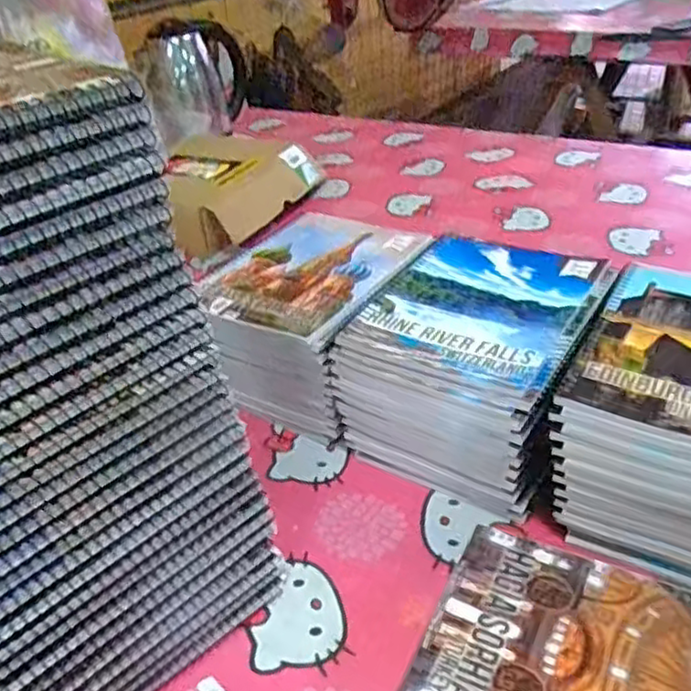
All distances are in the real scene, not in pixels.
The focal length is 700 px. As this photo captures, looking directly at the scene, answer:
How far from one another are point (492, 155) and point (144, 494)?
930mm

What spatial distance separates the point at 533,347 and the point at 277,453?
0.772ft

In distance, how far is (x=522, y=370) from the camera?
0.47 meters

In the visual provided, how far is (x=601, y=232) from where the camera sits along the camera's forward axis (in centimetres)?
89.2

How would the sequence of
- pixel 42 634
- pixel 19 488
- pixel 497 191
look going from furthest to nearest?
pixel 497 191 > pixel 42 634 > pixel 19 488

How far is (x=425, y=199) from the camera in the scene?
1029 mm

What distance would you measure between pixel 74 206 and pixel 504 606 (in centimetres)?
35.0

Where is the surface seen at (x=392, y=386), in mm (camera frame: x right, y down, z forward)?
(35, 30, 515)

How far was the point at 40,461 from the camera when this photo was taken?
0.32 m

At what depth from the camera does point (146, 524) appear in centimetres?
38.1

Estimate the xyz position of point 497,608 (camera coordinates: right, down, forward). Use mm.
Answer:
(98, 169, 448)

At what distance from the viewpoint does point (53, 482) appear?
0.33 metres

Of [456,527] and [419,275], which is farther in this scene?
[419,275]

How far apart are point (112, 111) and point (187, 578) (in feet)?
0.87

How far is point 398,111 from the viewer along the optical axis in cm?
234.1

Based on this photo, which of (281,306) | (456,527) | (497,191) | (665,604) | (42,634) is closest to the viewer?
(42,634)

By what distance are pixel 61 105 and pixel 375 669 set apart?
1.171 feet

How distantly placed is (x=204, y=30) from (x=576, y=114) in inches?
61.22

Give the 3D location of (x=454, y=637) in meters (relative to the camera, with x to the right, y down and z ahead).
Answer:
(0.068, 0.182, 0.433)

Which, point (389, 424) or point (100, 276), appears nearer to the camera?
point (100, 276)

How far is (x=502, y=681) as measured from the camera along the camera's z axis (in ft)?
1.34

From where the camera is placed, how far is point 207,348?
375 millimetres

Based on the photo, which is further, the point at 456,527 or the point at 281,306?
the point at 281,306
